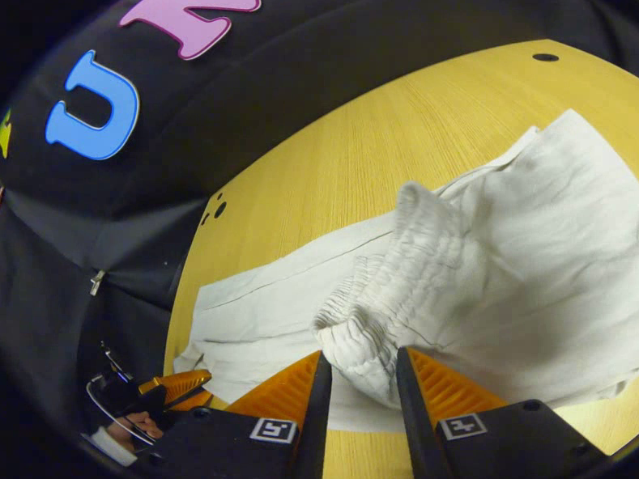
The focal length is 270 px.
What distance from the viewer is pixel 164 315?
0.765 metres

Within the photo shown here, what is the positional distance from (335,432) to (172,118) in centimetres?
62.6

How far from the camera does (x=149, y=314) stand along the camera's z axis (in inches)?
28.49

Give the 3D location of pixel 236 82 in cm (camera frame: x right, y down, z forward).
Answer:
(-16.8, -32.9, 38.8)

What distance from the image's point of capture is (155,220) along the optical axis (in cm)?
65.5

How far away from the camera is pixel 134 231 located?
64.8 cm

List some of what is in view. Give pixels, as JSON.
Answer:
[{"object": "ribbed elastic waist", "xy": [397, 285]}]

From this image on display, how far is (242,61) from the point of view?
0.345m

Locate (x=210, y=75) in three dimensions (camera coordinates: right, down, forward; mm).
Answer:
(-217, -338, 358)

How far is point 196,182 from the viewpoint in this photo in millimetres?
617

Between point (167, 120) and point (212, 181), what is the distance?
0.236 meters

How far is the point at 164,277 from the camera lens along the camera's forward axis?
783mm

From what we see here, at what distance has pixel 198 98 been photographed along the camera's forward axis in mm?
401
